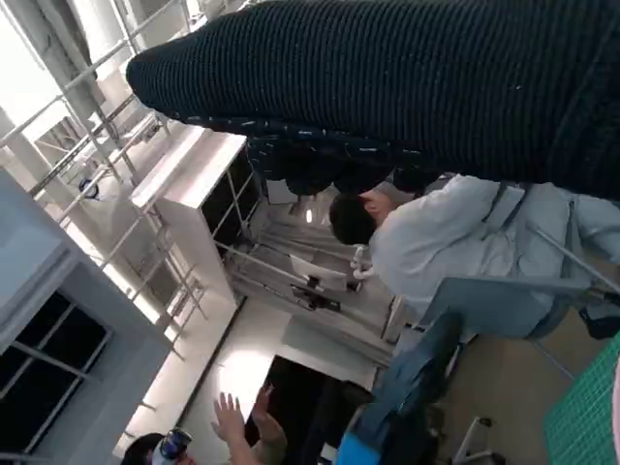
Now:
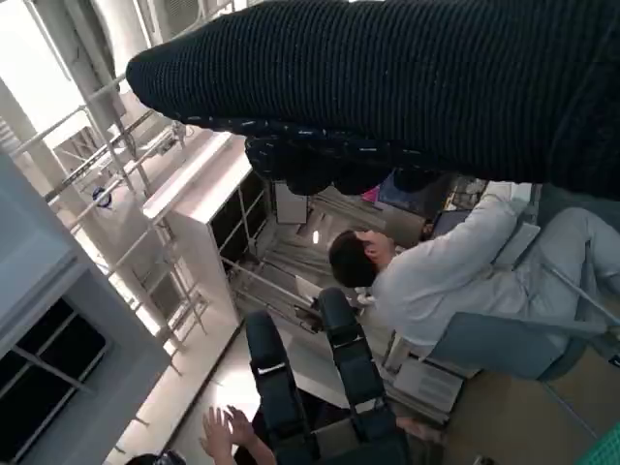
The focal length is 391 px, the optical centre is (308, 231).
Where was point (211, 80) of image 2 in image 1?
on the gripper
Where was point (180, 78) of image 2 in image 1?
on the gripper
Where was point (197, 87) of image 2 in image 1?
on the gripper
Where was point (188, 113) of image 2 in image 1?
on the gripper
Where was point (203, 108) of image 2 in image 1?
on the gripper
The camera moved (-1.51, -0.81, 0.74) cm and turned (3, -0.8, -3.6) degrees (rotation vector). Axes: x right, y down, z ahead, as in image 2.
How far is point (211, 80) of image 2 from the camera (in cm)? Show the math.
Match in image 1: it moves with the camera, so can't triangulate
Depth by eye ~ 7.8 cm
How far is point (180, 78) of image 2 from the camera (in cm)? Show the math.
Match in image 1: it moves with the camera, so can't triangulate
Depth by eye ~ 8.0 cm
